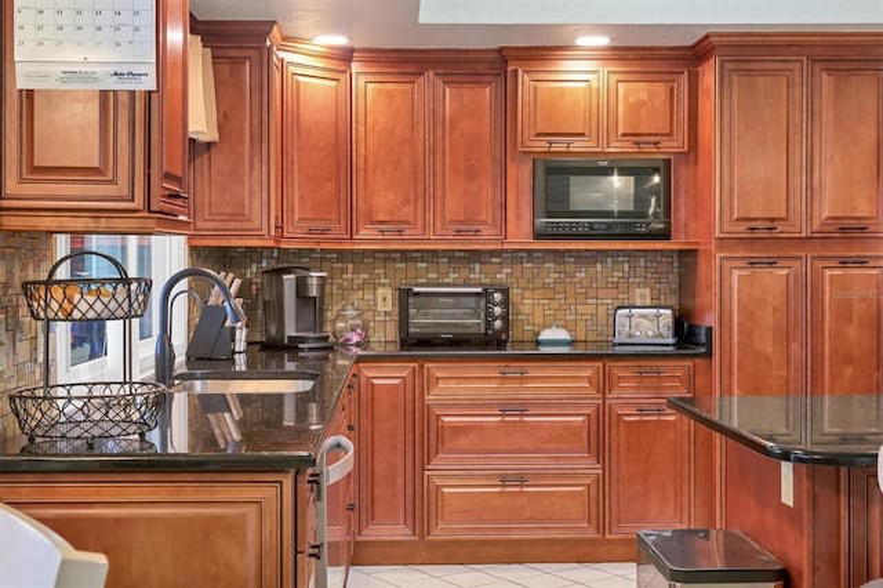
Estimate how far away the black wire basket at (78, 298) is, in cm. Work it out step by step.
Opposite edges: (24, 298), (151, 294)
Actual span ≈ 27.4 cm
Apparent span = sqrt((151 - 24)^2 + (298 - 294)^2) = 127 px
Focal length ≈ 990 px
Distance from the camera = focal length * actual span / apparent span = 990 * 27.4 / 127 = 213.6 cm
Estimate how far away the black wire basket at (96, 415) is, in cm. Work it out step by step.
Opposite edges: (9, 407), (164, 401)
Actual span ≈ 33.1 cm
Apparent span = sqrt((164 - 9)^2 + (407 - 401)^2) = 155 px
Distance from the camera = focal length * actual span / apparent span = 990 * 33.1 / 155 = 211.4 cm
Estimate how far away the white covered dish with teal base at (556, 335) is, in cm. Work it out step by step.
Opposite edges: (536, 338), (573, 338)
Actual span ≈ 17.7 cm
Apparent span = 573 - 536 = 37 px
Distance from the camera = focal length * actual span / apparent span = 990 * 17.7 / 37 = 473.6 cm
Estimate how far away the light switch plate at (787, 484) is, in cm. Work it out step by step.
Opposite edges: (787, 461), (787, 505)
Actual span ≈ 10.8 cm
Apparent span = 505 - 461 = 44 px
Distance from the camera = focal length * actual span / apparent span = 990 * 10.8 / 44 = 243.0 cm
